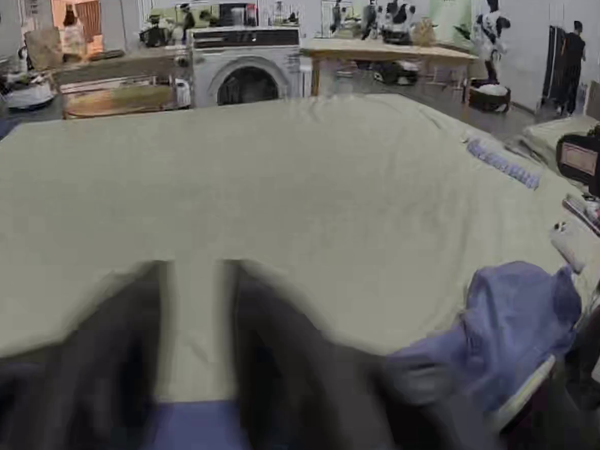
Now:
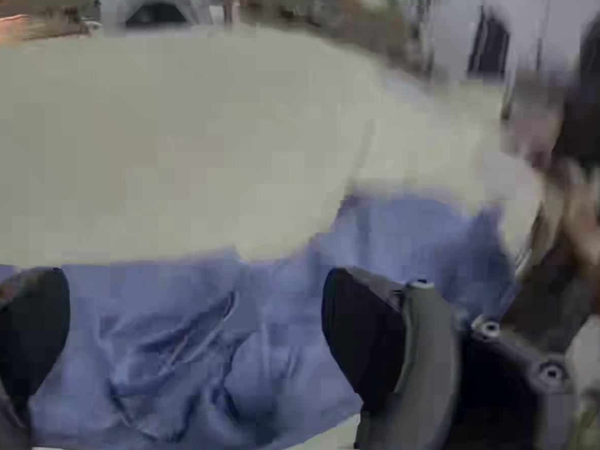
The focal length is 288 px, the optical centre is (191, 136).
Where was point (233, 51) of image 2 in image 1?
[330, 133]
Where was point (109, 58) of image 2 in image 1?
[218, 149]
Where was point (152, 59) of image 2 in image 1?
[260, 151]
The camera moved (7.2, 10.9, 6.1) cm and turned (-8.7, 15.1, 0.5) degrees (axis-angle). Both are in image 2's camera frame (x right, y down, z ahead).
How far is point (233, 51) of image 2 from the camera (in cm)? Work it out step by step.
In image 1: (330, 133)
Lens distortion: too large to triangulate
Depth by eye ≈ 82.5 cm
